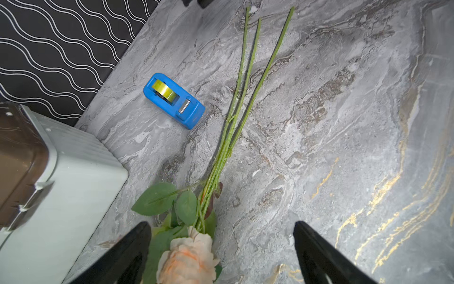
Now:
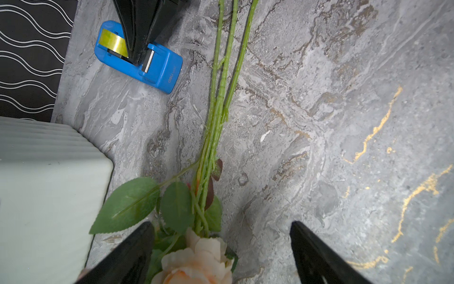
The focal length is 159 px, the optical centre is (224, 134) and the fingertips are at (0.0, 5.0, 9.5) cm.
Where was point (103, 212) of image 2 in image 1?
[140, 199]
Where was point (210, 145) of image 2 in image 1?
[216, 171]
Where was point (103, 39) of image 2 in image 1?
[155, 85]
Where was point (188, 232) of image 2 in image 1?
[191, 228]
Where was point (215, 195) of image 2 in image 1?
[213, 211]
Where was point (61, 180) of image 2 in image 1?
[94, 178]
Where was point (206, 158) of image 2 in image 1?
[211, 179]
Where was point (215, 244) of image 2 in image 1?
[209, 239]
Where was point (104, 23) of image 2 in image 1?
[156, 74]
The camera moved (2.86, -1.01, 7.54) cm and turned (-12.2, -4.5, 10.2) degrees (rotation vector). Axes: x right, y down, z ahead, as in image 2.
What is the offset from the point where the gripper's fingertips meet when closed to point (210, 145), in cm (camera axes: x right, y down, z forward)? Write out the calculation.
In image 1: (216, 171)
Lens distortion: small
Corrected for the turn = (216, 171) rotated by (12.2, 4.5, -10.2) degrees = (232, 136)
Shift in x = 232 - 210 = 22 px
Pixels from centre = 232 - 224 = 8 px
Depth = (focal length · move right - pixels from centre · move ahead) / shift = (159 · 2.86 - 8 · 7.54) / 22 = (454.74 - 60.32) / 22 = 394.42 / 22 = 17.9 cm
Right of the camera = (x - centre x) · depth / focal length = (210 - 224) · 17.9 / 159 = -1.6 cm
Down from the camera = (y - centre y) · depth / focal length = (145 - 134) · 17.9 / 159 = 1.2 cm
Offset = (right, down, depth) - fingertips = (-1.6, 1.2, 17.9) - (0.0, 5.0, 9.5) = (-1.6, -3.8, 8.4) cm
If I closed now, would that point be between the fingertips? no
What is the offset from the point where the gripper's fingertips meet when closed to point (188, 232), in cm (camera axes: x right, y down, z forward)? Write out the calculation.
In image 1: (191, 228)
Lens distortion: small
Corrected for the turn = (191, 228) rotated by (12.2, 4.5, -10.2) degrees = (219, 189)
Shift in y = 189 - 232 = -43 px
Pixels from centre = 189 - 134 = 55 px
Depth = (focal length · move down - pixels from centre · move ahead) / shift = (159 · (-1.01) - 55 · 7.54) / (-43) = (-160.59 - 414.7) / (-43) = -575.29 / (-43) = 13.4 cm
Right of the camera ≈ -3.0 cm
Down from the camera ≈ 7.7 cm
Offset = (right, down, depth) - fingertips = (-3.0, 7.7, 13.4) - (0.0, 5.0, 9.5) = (-3.0, 2.7, 3.9) cm
If I closed now, would that point be between the fingertips? no
